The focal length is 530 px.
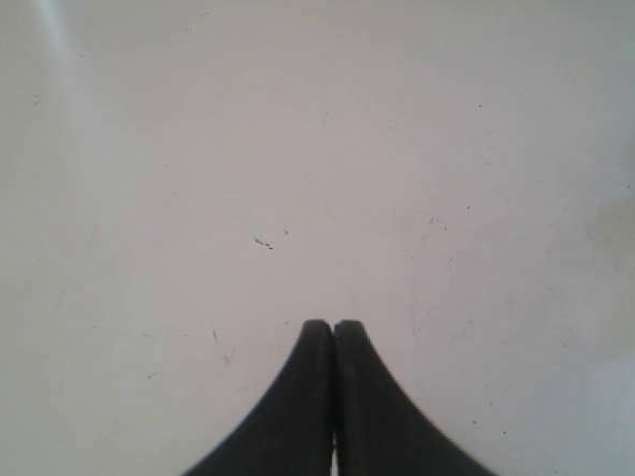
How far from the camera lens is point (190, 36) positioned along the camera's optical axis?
21.27 inches

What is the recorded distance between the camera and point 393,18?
58.0 cm

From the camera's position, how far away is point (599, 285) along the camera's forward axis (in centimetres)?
29.9

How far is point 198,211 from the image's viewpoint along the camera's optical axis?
13.38 inches

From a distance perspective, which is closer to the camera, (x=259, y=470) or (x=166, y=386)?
(x=259, y=470)

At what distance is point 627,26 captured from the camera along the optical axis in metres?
0.570

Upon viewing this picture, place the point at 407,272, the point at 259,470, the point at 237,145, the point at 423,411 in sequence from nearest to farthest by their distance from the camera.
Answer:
the point at 259,470
the point at 423,411
the point at 407,272
the point at 237,145

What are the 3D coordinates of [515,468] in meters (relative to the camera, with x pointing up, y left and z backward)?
(-0.095, -0.082, -0.225)

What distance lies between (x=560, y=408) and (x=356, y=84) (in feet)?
1.042

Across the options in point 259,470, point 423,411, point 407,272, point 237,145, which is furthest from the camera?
point 237,145

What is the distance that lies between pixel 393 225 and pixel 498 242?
0.209ft

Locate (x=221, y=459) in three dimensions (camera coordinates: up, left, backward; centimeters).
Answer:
(-2.8, 1.2, -6.9)

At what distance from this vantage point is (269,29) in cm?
55.6

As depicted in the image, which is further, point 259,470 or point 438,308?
point 438,308

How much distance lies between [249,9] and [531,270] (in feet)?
1.468

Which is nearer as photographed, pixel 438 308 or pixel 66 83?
pixel 438 308

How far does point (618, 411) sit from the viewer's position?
24.4 cm

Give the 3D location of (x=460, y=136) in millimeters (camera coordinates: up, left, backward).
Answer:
(78, -110, -408)

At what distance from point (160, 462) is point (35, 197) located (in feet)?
0.679

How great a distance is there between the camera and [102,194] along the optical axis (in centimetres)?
35.2

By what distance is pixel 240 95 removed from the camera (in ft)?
1.479

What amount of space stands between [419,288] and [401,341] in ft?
0.123

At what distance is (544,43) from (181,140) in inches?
15.00
